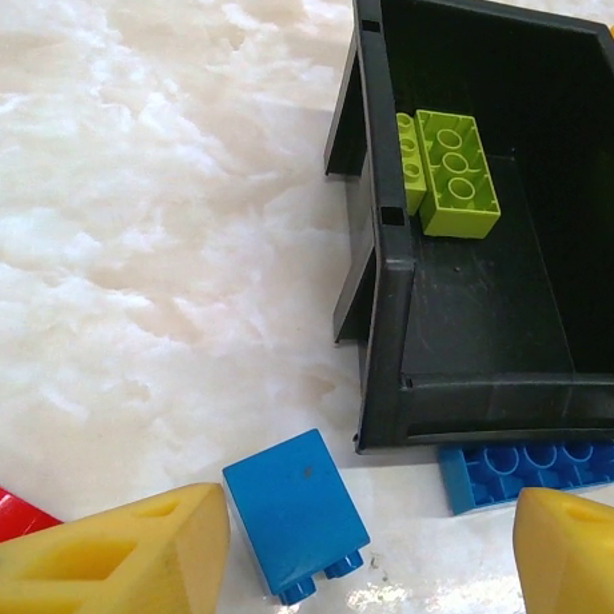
Question: If you scanned the image starting at its right edge, which would you reach last, the lime green brick at column 461, row 208 or the blue brick at column 303, row 526?
Answer: the blue brick

Question: If they were matching objects, which would take up more pixels in this wrist-camera shot, the lime green brick at column 461, row 208 or the blue brick at column 303, row 526?
Answer: the blue brick

Question: If the lime green brick at column 461, row 208 were picked up and set down right beside the blue brick at column 303, row 526, would it have moved mostly toward the camera or away from the camera?
Answer: toward the camera

Question: If x runs from the photo's left edge rightward, is the lime green brick at column 461, row 208's x minus the blue brick at column 303, row 526's x positive?
Answer: yes

